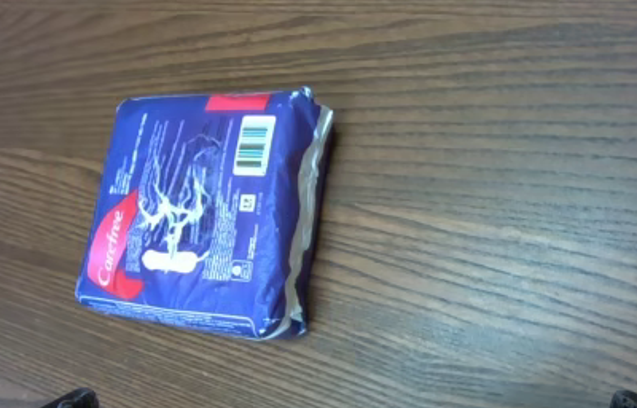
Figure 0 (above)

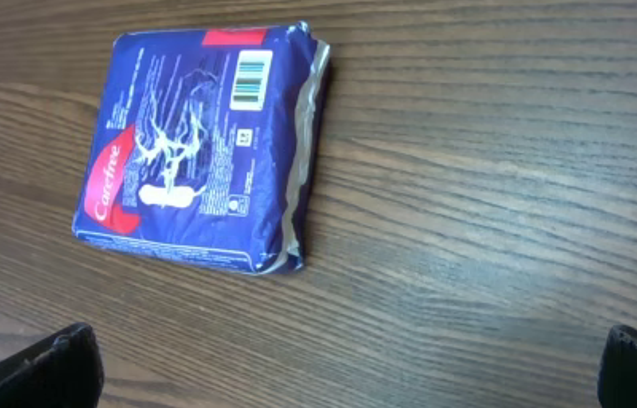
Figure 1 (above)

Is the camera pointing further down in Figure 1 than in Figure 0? Yes.
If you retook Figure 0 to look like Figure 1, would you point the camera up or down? Down.
